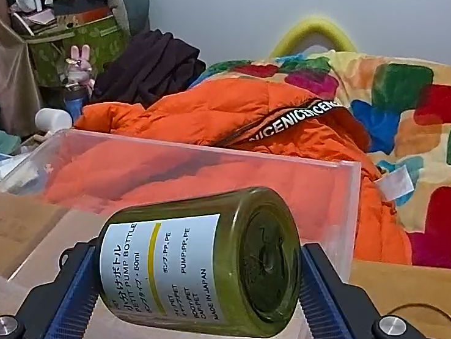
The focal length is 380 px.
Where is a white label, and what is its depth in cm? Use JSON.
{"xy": [201, 265], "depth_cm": 8.6}
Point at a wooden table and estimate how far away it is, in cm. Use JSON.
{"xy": [415, 302], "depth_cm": 22.3}
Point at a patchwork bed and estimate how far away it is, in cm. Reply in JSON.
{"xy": [446, 143], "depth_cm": 58.8}
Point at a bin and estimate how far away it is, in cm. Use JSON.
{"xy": [177, 180], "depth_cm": 30.2}
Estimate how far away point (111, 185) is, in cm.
34.0
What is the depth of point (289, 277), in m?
0.101
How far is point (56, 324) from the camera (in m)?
0.075
